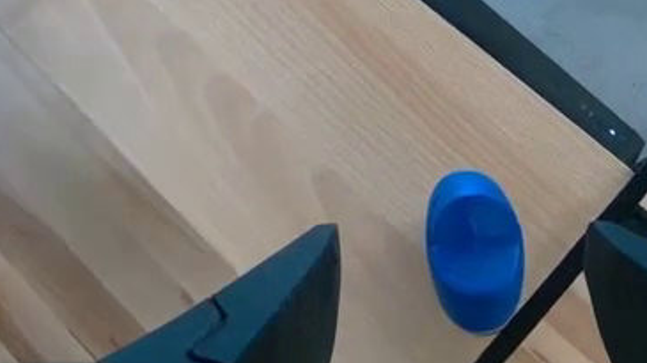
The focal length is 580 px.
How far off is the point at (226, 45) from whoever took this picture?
about 37.5 centimetres

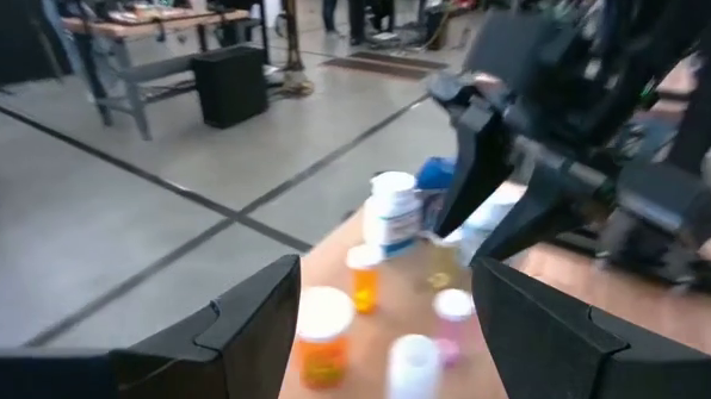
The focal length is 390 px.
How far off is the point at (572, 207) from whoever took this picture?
about 23.9 centimetres

